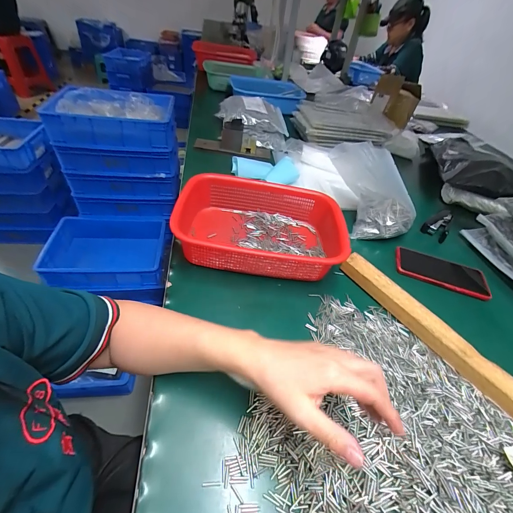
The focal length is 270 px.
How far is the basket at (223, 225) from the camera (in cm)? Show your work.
Edge pixels: (170, 216), (351, 248)
True size: about 33.1 cm
Size in pixels = sqrt((351 - 170)^2 + (248 - 216)^2) = 184 px
Distance = focal length * true size / size in pixels = 270 * 33.1 / 184 = 48.6 cm
